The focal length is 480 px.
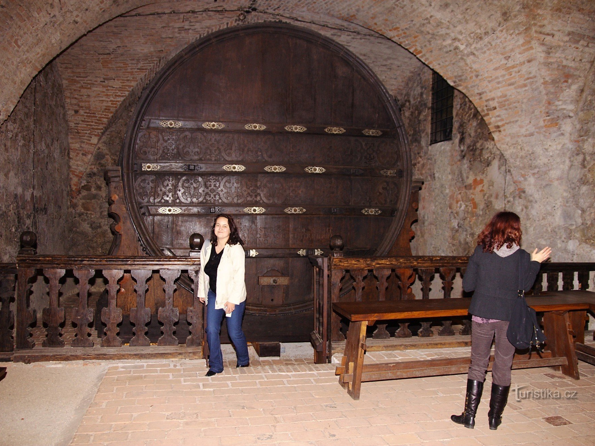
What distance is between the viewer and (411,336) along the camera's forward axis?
13.7 feet

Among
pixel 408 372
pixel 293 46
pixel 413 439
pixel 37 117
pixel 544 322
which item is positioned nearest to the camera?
pixel 413 439

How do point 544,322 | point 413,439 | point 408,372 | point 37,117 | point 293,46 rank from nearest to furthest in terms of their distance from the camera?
point 413,439 < point 408,372 < point 544,322 < point 293,46 < point 37,117

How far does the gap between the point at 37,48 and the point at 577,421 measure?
511cm

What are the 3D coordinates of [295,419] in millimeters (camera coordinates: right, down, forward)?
(-8, 1122, 2743)

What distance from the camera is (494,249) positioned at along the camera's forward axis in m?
2.69

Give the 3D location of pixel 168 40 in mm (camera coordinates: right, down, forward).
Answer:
(-1703, -2411, 6362)

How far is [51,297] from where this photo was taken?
3708mm

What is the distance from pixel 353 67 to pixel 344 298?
2.20 m

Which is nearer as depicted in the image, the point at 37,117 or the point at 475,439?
the point at 475,439

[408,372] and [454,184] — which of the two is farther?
[454,184]

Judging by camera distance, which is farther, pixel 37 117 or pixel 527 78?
pixel 37 117

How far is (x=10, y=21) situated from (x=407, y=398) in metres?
4.09

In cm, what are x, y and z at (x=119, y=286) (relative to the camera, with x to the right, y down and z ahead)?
(-143, 51, 389)

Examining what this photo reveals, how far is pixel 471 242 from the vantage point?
19.3 feet

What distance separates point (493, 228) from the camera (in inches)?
106

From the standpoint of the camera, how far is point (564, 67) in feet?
14.9

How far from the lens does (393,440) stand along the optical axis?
8.27 feet

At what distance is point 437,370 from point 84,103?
582 cm

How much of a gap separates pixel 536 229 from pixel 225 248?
336cm

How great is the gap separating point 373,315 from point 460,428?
31.2 inches

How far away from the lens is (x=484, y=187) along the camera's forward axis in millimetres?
5663

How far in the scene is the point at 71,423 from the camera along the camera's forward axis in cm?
269
